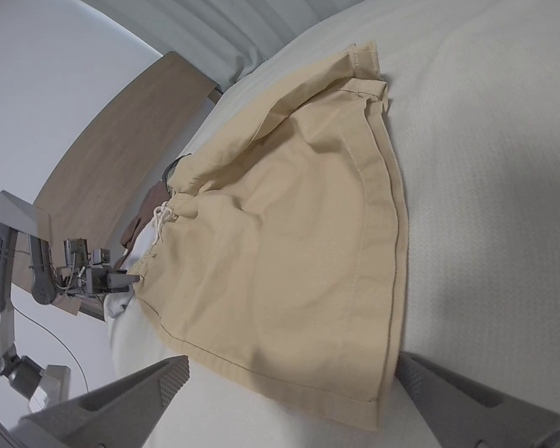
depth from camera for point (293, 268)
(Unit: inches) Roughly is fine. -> Close to 5 inches.
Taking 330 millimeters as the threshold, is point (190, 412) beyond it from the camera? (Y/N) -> N.
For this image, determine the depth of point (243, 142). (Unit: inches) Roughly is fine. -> Depth: 8 inches.
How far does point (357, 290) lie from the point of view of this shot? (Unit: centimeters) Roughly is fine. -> 10 centimeters.
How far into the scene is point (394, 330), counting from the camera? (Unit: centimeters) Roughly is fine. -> It's roughly 8 centimeters from the lens.
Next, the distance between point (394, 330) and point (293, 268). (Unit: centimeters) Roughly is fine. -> About 7 centimeters, straight-line.
